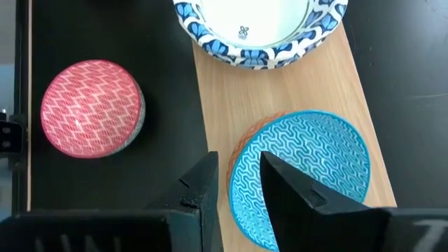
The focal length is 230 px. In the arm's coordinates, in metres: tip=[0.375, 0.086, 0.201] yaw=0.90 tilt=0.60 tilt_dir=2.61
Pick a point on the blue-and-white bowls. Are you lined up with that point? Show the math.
Blue-and-white bowls: pixel (255, 24)
Going straight down, the gripper lands at: (244, 172)
Gap right in the picture ≈ 0.015 m
Gap up in the picture ≈ 0.169 m
Picture right, in the arm's axes = (cos(yaw), sin(yaw)) = (cos(0.90), sin(0.90)) = (0.622, 0.783)
Picture up, in the arm's axes = (-sin(yaw), cos(yaw)) = (-0.783, 0.622)
Move = gap right × picture right + gap up × picture up = 0.015 × (0.622, 0.783) + 0.169 × (-0.783, 0.622) = (-0.123, 0.117) m
Goal = tip + move = (0.375, 0.086) + (-0.123, 0.117) = (0.252, 0.203) m
Length of the move = √((-0.123)² + 0.117²) = 0.170 m
Lined up (within 0.02 m)? 0.170 ≥ 0.02, so no
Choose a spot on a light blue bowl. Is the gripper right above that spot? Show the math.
Light blue bowl: pixel (319, 150)
Going straight down, the gripper lands at: (244, 172)
Gap right in the picture ≈ 0.072 m
Gap up in the picture ≈ 0.020 m
Picture right, in the arm's axes = (cos(yaw), sin(yaw)) = (cos(0.90), sin(0.90)) = (0.622, 0.783)
Picture up, in the arm's axes = (-sin(yaw), cos(yaw)) = (-0.783, 0.622)
Move = gap right × picture right + gap up × picture up = 0.072 × (0.622, 0.783) + 0.020 × (-0.783, 0.622) = (0.029, 0.069) m
Goal = tip + move = (0.375, 0.086) + (0.029, 0.069) = (0.404, 0.155) m
Length of the move = √(0.029² + 0.069²) = 0.075 m
Lined up (within 0.02 m)? 0.075 ≥ 0.02, so no
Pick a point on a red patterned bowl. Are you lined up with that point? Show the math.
Red patterned bowl: pixel (91, 105)
Going straight down, the gripper lands at: (244, 172)
Gap right in the picture ≈ -0.210 m
Gap up in the picture ≈ 0.091 m
Picture right, in the arm's axes = (cos(yaw), sin(yaw)) = (cos(0.90), sin(0.90)) = (0.622, 0.783)
Picture up, in the arm's axes = (-sin(yaw), cos(yaw)) = (-0.783, 0.622)
Move = gap right × picture right + gap up × picture up = -0.210 × (0.622, 0.783) + 0.091 × (-0.783, 0.622) = (-0.202, -0.108) m
Goal = tip + move = (0.375, 0.086) + (-0.202, -0.108) = (0.173, -0.022) m
Length of the move = √((-0.202)² + (-0.108)²) = 0.229 m
Lined up (within 0.02 m)? 0.229 ≥ 0.02, so no
